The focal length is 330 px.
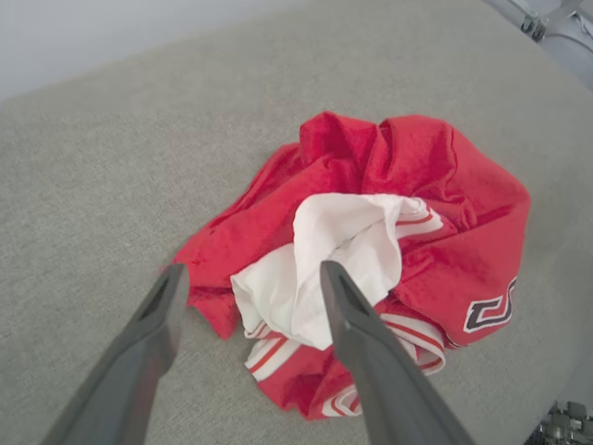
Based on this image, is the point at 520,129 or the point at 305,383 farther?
the point at 520,129

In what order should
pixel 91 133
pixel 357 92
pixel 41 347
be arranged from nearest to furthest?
pixel 41 347 → pixel 91 133 → pixel 357 92

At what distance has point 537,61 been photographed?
48.6cm

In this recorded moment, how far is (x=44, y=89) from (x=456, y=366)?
1.431 feet

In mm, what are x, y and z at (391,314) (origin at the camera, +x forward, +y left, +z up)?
(210, -58, -56)

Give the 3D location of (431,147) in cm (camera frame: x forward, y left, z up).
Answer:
(22.8, -8.9, 5.0)

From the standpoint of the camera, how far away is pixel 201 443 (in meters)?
0.201

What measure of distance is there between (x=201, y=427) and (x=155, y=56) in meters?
0.338

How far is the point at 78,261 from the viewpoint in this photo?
8.57 inches

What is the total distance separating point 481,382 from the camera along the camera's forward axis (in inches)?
10.87

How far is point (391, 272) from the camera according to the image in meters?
0.192

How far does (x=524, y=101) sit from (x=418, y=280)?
0.368 meters

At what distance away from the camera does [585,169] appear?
1.346ft

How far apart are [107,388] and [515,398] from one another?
322mm

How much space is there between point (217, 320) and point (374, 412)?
0.161 metres

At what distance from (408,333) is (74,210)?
24.9 centimetres

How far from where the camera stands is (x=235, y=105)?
0.313m

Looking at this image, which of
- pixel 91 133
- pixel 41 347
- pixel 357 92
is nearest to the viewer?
pixel 41 347

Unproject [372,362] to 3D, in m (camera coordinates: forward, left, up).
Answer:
(0.072, -0.016, -0.029)

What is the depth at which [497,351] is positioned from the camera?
0.290m

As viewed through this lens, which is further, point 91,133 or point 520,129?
point 520,129

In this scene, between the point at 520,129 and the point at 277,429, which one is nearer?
the point at 277,429

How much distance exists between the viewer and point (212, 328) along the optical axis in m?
0.225
